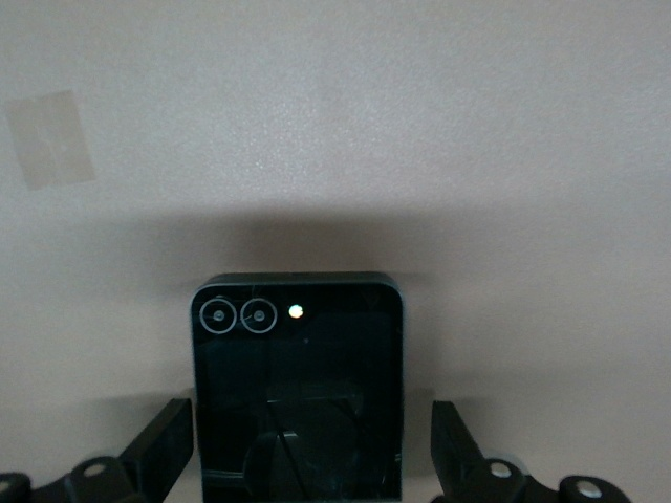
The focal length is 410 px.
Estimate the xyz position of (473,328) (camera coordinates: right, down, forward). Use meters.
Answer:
(0.051, 0.028, 0.154)

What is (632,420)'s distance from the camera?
0.16 metres

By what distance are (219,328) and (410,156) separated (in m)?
0.09

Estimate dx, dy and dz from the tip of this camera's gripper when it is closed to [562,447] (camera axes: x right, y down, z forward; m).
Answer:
(0.102, 0.016, 0.000)

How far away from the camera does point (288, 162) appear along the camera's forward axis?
5.56 inches

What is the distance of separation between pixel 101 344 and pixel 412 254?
11.9 centimetres

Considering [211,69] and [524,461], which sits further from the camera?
[524,461]

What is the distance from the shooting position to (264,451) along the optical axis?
0.437 feet

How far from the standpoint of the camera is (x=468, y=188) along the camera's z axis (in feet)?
0.48

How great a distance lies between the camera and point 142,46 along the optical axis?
0.436ft

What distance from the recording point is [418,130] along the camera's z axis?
141mm

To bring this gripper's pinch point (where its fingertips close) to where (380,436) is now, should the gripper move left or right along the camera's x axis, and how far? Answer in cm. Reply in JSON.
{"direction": "right", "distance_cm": 2.4}

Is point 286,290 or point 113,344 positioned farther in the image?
point 113,344

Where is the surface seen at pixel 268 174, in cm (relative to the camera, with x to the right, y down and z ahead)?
(-2.4, -2.8, 14.1)

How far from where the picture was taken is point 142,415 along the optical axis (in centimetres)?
15.4

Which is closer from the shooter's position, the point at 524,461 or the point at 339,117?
the point at 339,117

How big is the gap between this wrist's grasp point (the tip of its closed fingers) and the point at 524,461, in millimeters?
89

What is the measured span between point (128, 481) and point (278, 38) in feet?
0.45

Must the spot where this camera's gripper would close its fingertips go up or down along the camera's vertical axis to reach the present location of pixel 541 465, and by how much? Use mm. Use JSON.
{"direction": "down", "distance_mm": 24}

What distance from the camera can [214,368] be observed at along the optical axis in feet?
0.43

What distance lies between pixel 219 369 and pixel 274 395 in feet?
0.06

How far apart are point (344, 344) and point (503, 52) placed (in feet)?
0.37

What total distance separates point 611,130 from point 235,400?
0.528 feet

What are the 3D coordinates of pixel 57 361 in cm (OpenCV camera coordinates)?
(-10.4, 3.9, 14.9)

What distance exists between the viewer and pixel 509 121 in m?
0.14
